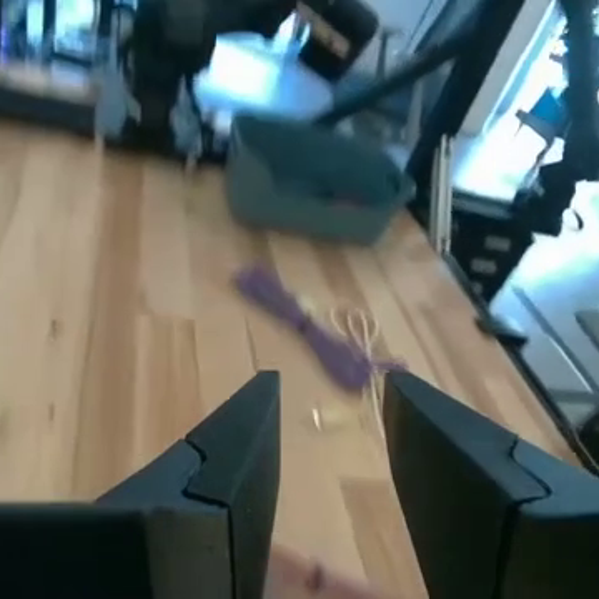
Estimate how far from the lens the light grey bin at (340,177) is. About 27.1 in from the camera.
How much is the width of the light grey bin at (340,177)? It measures about 8.0 in.
